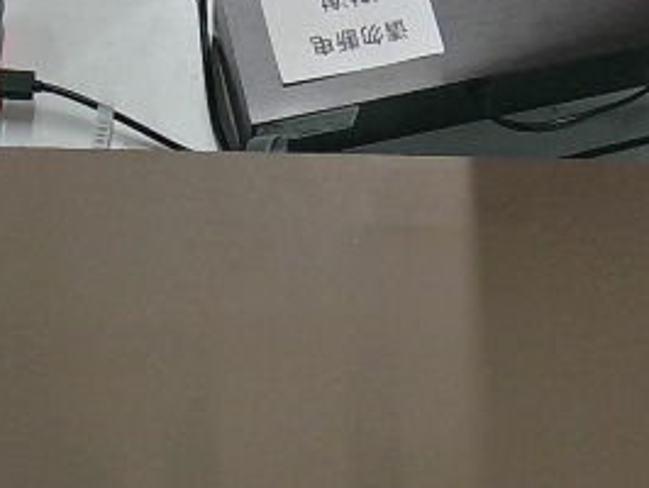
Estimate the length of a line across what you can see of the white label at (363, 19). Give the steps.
Real span ≈ 7.8 cm
Opposite edges: (273, 38), (431, 6)
Span in the image = sqrt((431 - 273)^2 + (38 - 6)^2) = 161 px
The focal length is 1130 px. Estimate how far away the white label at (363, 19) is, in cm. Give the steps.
Distance = focal length * real span / span in the image = 1130 * 7.8 / 161 = 54.7 cm
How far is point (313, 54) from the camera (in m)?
0.531
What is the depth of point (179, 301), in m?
0.465
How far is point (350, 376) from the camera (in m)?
0.461
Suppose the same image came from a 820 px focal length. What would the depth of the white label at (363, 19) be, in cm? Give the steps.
Distance = focal length * real span / span in the image = 820 * 7.8 / 161 = 39.7 cm
